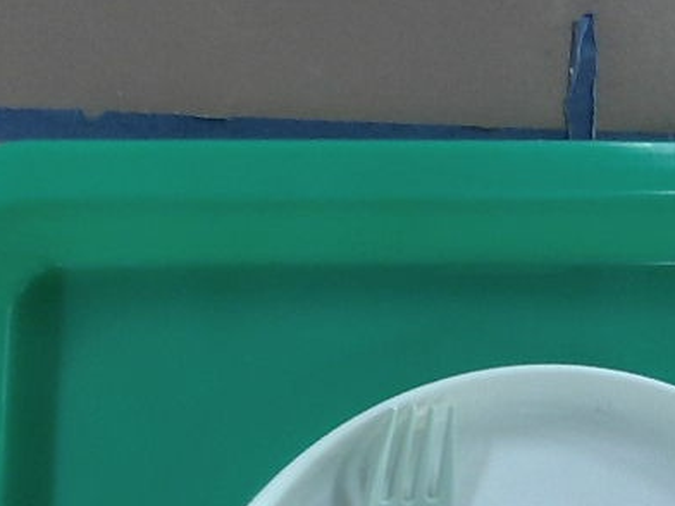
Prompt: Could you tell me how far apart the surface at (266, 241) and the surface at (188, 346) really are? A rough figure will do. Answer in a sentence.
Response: Measured in 3D, the distance from the surface at (266, 241) to the surface at (188, 346) is 3 centimetres.

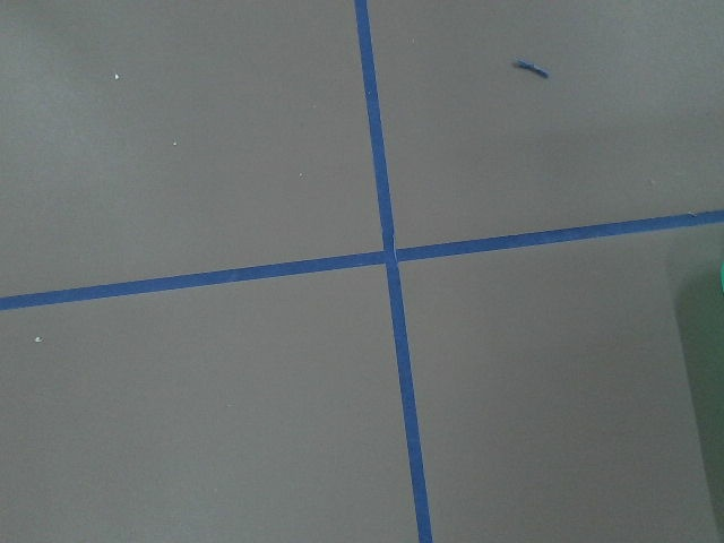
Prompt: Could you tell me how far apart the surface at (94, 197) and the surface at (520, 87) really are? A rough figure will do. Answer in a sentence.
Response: Measured in 3D, the distance from the surface at (94, 197) to the surface at (520, 87) is 35 centimetres.

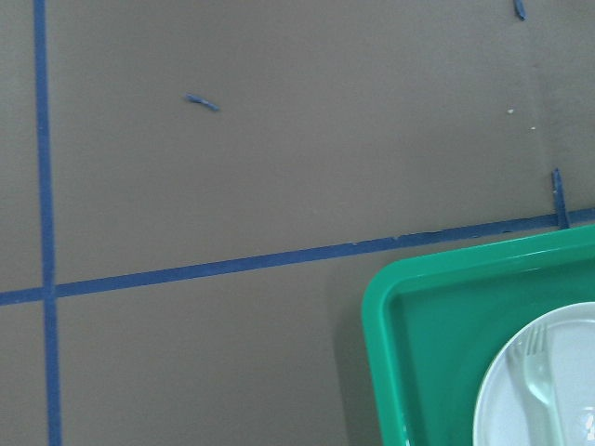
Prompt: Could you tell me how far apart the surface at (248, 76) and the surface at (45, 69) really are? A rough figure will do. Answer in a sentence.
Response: Measured in 3D, the distance from the surface at (248, 76) to the surface at (45, 69) is 17 centimetres.

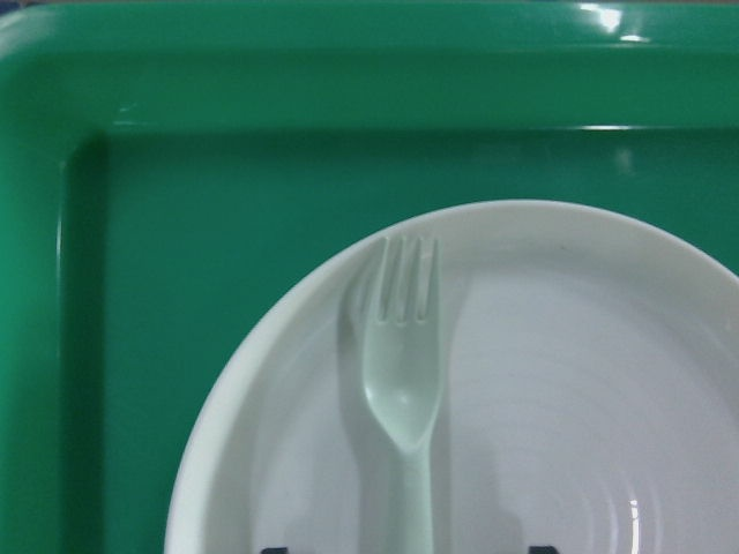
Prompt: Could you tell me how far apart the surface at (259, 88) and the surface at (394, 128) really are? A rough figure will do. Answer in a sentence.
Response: Measured in 3D, the distance from the surface at (259, 88) to the surface at (394, 128) is 4 centimetres.

